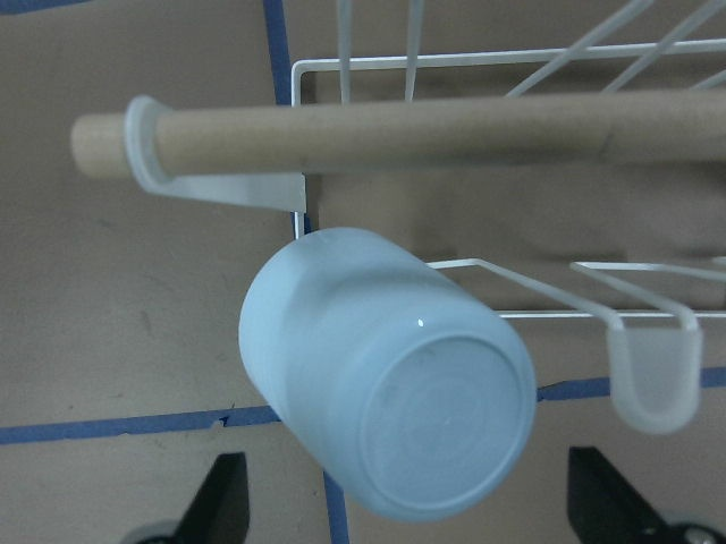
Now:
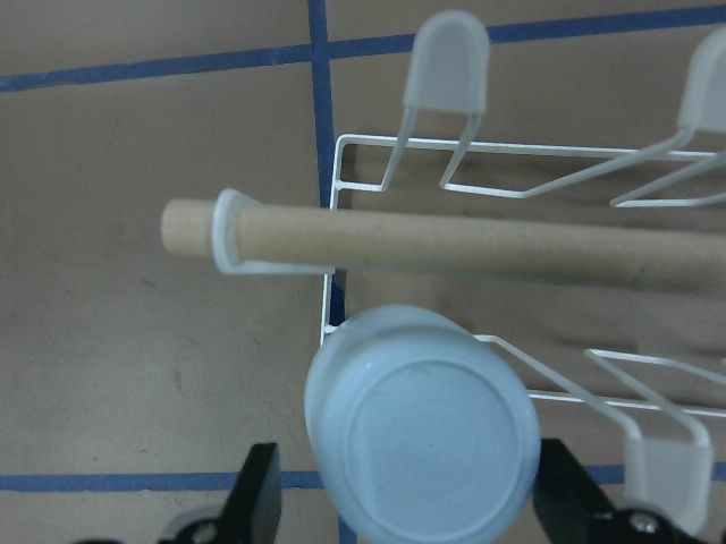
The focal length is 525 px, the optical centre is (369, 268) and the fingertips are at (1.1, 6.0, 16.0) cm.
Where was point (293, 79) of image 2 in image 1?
[241, 4]
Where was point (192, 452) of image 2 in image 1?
[168, 393]
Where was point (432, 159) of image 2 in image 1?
[396, 79]
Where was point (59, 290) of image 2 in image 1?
[15, 238]
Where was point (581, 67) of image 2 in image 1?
out of view
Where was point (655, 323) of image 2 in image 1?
[644, 228]
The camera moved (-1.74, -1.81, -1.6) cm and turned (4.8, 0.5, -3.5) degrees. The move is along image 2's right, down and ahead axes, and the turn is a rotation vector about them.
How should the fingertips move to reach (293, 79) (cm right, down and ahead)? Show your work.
In image 1: (241, 4)
Lens distortion: small
Corrected for the turn = (241, 4) rotated by (-4.8, -0.5, 3.5) degrees = (256, 49)
Parallax in x = 256 − 293 = -37 px
Pixels from centre = 256 − 369 = -113 px
Depth = (focal length × move right − pixels from centre × move ahead) / parallax = (525 × (-1.74) − (-113) × (-1.6)) / (-37) = (-913.5 − 180.8) / (-37) = -1094.3 / (-37) = 29.6 cm
Right of the camera = (x − centre x) × depth / focal length = (293 − 369) × 29.6 / 525 = -4.3 cm
Down from the camera = (y − centre y) × depth / focal length = (79 − 268) × 29.6 / 525 = -10.7 cm
Offset = (right, down, depth) − fingertips = (-4.3, -10.7, 29.6) − (1.1, 6.0, 16.0) = (-5.4, -16.7, 13.6) cm
Between the fingers? no
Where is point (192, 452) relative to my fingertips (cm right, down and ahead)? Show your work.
In image 1: (168, 393)
Lens distortion: small
Corrected for the turn = (168, 393) rotated by (-4.8, -0.5, 3.5) degrees = (149, 428)
Parallax in x = 149 − 192 = -43 px
Pixels from centre = 149 − 369 = -220 px
Depth = (focal length × move right − pixels from centre × move ahead) / parallax = (525 × (-1.74) − (-220) × (-1.6)) / (-43) = (-913.5 − 352) / (-43) = -1265.5 / (-43) = 29.4 cm
Right of the camera = (x − centre x) × depth / focal length = (192 − 369) × 29.4 / 525 = -9.9 cm
Down from the camera = (y − centre y) × depth / focal length = (452 − 268) × 29.4 / 525 = 10.3 cm
Offset = (right, down, depth) − fingertips = (-9.9, 10.3, 29.4) − (1.1, 6.0, 16.0) = (-11.0, 4.3, 13.4) cm
Between the fingers? no
